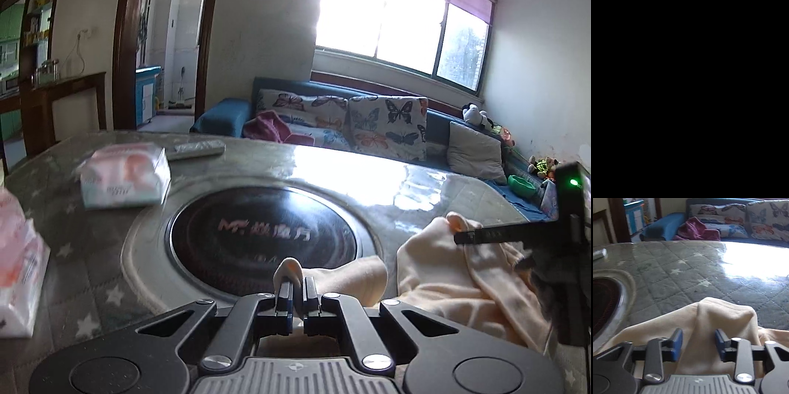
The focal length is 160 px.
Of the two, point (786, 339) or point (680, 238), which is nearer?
point (786, 339)

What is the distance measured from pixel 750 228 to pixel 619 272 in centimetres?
146.8

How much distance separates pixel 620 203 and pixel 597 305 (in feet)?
8.052

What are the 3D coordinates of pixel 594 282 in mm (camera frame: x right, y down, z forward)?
(-241, -34, 332)

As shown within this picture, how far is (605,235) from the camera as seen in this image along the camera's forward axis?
214.6cm

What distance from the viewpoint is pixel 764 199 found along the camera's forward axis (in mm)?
1612

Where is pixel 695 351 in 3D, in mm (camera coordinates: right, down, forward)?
(4, 51, 138)

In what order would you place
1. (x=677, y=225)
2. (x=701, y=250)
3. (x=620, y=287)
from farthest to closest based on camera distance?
(x=677, y=225), (x=701, y=250), (x=620, y=287)

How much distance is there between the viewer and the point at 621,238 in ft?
7.423

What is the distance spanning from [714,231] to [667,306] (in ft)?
3.783

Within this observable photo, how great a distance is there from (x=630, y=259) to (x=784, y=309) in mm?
385

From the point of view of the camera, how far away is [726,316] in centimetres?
15.5

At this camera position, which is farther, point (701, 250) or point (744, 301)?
point (701, 250)

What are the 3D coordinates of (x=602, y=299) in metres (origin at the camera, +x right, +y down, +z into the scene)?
(-0.177, 0.008, 0.275)

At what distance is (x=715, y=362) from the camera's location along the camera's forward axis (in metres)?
0.131

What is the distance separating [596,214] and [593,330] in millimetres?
2351

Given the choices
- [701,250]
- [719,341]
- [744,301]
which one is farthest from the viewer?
[701,250]

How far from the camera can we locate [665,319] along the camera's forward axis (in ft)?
0.619

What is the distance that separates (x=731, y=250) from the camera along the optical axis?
1.262 feet

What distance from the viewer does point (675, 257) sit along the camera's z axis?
38.0cm

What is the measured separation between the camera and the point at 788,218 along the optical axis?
1.263 meters

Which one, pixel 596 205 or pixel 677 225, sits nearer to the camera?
pixel 677 225

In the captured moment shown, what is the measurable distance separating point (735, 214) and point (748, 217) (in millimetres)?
151
